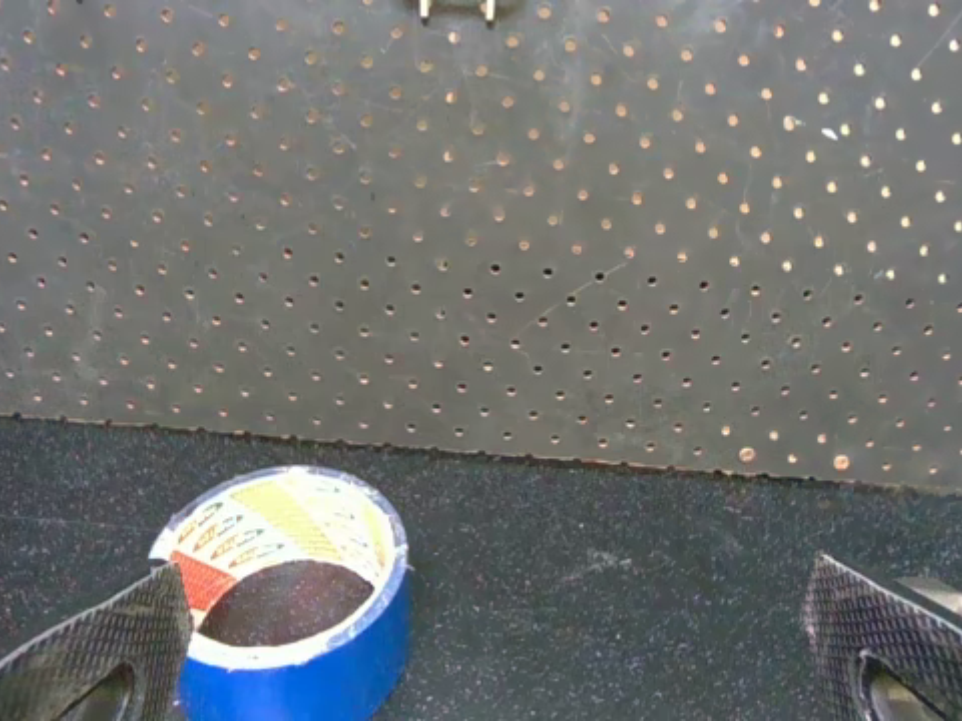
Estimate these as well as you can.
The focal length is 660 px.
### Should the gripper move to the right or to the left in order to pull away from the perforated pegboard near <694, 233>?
Left.

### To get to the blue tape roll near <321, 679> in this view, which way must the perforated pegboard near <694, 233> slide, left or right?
Left.

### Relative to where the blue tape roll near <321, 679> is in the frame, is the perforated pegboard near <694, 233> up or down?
Up.

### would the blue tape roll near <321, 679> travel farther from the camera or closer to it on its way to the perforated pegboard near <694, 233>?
Farther.

